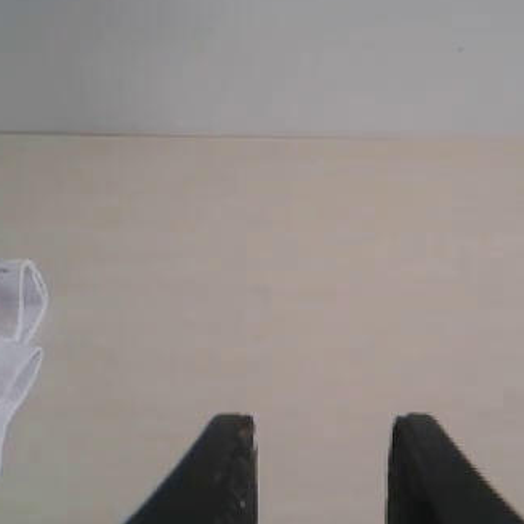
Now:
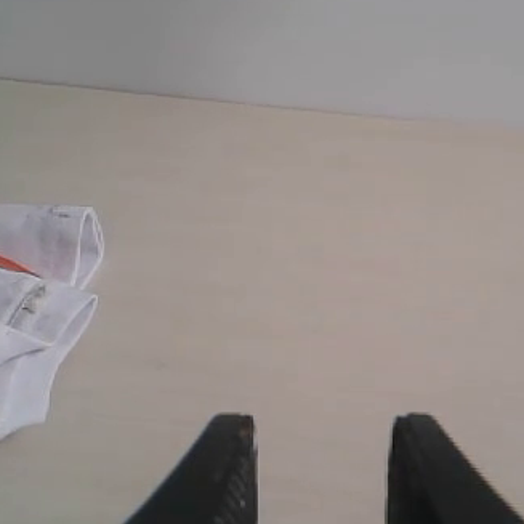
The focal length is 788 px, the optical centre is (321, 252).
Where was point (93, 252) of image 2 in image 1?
[36, 304]
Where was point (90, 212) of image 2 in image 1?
[29, 264]
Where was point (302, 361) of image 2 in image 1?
[249, 391]
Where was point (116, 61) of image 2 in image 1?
[46, 108]
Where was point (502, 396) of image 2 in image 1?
[443, 406]
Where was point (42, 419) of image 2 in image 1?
out of view
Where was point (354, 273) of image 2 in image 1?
[296, 299]
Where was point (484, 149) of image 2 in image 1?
[414, 165]
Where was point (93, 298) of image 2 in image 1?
[39, 350]
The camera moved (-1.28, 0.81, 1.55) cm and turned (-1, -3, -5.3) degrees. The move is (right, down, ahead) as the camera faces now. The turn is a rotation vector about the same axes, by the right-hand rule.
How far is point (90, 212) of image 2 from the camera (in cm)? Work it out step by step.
In image 1: (29, 264)
Lens distortion: small
With the camera's turn undone = (29, 264) rotated by (1, 3, 5.3) degrees = (76, 226)
Shift in x = 76 - 90 = -14 px
Pixels from centre = 76 - 321 = -245 px
Depth = (focal length * move right - pixels from centre * move ahead) / shift = (788 * (-1.28) - (-245) * 1.55) / (-14) = (-1008.64 - (-379.75)) / (-14) = -628.89 / (-14) = 44.9 cm
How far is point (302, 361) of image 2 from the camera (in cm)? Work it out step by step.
In image 1: (249, 391)
Lens distortion: small
With the camera's turn undone = (249, 391) rotated by (1, 3, 5.3) degrees = (279, 371)
Shift in x = 279 - 302 = -23 px
Pixels from centre = 279 - 321 = -42 px
Depth = (focal length * move right - pixels from centre * move ahead) / shift = (788 * (-1.28) - (-42) * 1.55) / (-23) = (-1008.64 - (-65.1)) / (-23) = -943.54 / (-23) = 41.0 cm
